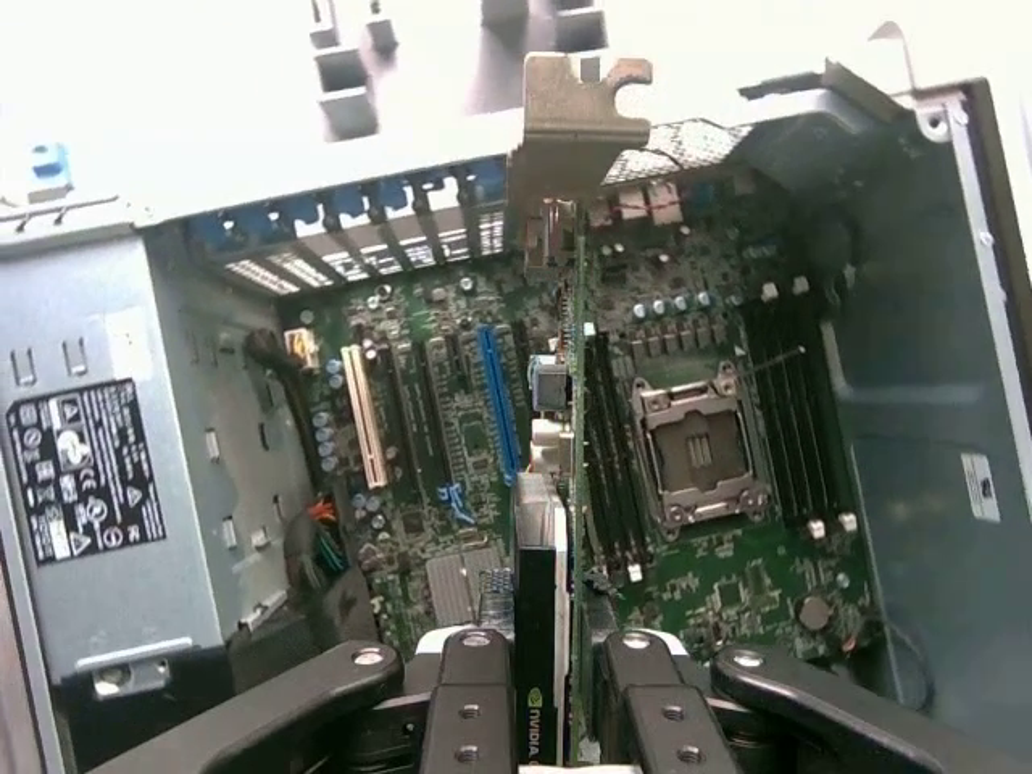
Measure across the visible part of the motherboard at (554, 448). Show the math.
Real size ≈ 32.0 cm
Opposite edges: (322, 486), (832, 403)
Size in pixels = √((832 - 322)² + (486 - 403)²) = 517 px
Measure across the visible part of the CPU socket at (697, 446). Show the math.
Real size ≈ 8.4 cm
Opposite edges: (683, 385), (714, 518)
Size in pixels = √((714 - 683)² + (518 - 385)²) = 137 px
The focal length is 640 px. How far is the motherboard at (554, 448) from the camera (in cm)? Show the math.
Distance = focal length · real size / size in pixels = 640 · 32.0 / 517 = 39.6 cm
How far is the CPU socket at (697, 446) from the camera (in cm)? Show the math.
Distance = focal length · real size / size in pixels = 640 · 8.4 / 137 = 39.2 cm
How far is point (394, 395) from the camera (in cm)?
38.6
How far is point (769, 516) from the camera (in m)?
0.396
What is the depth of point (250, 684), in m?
0.247
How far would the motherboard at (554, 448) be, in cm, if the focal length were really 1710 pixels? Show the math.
Distance = focal length · real size / size in pixels = 1710 · 32.0 / 517 = 105.8 cm
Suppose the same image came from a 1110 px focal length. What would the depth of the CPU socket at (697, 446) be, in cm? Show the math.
Distance = focal length · real size / size in pixels = 1110 · 8.4 / 137 = 68.1 cm
